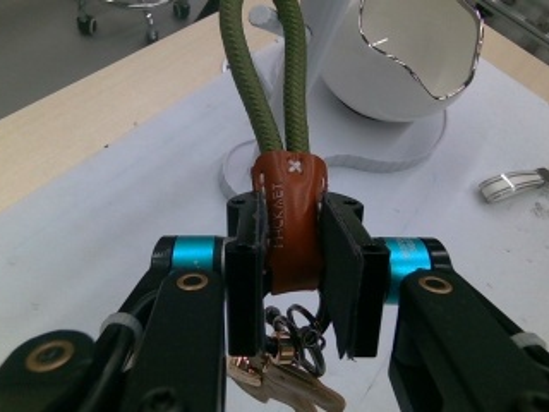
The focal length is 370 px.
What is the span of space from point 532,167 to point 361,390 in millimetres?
286

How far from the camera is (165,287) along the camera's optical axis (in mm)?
68

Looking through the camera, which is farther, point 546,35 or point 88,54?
point 546,35

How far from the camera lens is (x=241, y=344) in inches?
3.17

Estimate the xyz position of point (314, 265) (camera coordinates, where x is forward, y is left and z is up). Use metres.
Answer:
(0.089, -0.009, -0.014)

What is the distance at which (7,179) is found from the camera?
0.25 m

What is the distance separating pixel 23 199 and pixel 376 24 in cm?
31.5

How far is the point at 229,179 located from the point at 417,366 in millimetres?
202

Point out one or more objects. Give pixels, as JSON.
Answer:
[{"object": "green-cord keychain", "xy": [287, 213]}]

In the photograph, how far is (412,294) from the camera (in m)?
0.07

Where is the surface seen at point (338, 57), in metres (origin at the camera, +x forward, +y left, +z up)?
(0.267, -0.045, 0.106)

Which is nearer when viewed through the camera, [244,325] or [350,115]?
[244,325]

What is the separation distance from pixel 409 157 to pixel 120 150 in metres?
0.23

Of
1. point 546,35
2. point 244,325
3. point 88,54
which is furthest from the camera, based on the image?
point 546,35

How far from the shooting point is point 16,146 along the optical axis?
0.26 meters

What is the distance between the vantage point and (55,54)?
1088 millimetres

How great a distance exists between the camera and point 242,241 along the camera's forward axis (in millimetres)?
77

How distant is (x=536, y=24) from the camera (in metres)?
1.76
